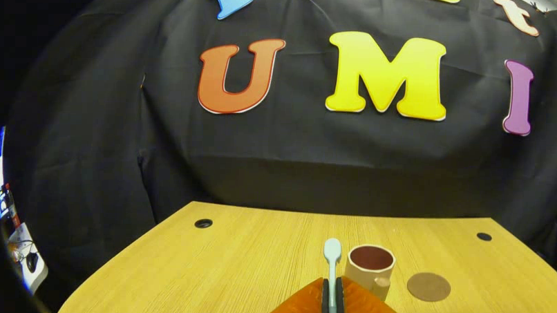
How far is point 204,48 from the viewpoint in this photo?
660 mm

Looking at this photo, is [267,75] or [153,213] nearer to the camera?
[267,75]

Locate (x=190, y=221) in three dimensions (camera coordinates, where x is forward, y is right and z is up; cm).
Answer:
(57.1, -26.0, -19.3)

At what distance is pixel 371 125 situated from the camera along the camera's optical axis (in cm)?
54.1

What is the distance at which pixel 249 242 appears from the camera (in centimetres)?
46.5

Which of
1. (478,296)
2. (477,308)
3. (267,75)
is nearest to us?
(477,308)

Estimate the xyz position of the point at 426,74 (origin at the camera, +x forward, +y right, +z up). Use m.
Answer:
(0.477, 0.381, 0.283)

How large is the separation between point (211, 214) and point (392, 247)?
1.654 ft

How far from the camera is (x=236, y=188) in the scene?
26.49 inches

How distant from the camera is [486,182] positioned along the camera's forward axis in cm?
44.1

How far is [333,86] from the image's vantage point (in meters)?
0.565

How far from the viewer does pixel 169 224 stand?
0.552m

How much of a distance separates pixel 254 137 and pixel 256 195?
0.648 ft

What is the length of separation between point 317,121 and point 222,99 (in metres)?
0.307

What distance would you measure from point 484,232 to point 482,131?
1.126 feet

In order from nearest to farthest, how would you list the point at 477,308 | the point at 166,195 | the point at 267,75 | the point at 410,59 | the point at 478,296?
the point at 477,308 → the point at 478,296 → the point at 410,59 → the point at 267,75 → the point at 166,195

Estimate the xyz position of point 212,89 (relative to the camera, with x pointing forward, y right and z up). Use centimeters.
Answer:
(66.2, -22.0, 24.5)

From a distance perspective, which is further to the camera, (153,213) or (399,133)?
(153,213)

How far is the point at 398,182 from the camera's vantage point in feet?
1.746

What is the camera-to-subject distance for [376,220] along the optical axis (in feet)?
1.744

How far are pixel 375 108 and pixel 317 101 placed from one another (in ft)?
0.516

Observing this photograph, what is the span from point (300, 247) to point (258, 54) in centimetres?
62.2

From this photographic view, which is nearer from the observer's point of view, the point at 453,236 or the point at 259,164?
the point at 453,236
